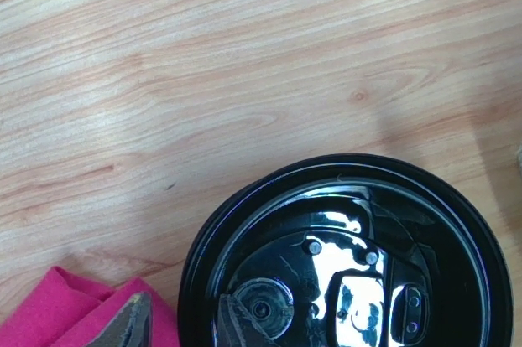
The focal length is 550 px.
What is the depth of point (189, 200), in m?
0.215
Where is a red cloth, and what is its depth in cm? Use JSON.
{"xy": [69, 307], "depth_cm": 19.6}
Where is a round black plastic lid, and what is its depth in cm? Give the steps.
Pixel: (349, 248)
Opposite edges: (180, 293), (508, 281)
Size in the image = √((508 - 180)² + (293 - 281)²) = 328 px
Physical size ≈ 8.5 cm
Distance from the camera = focal length × physical size / size in the image = 550 × 8.5 / 328 = 14.3 cm
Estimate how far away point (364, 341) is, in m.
0.146
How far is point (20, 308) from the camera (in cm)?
20.0
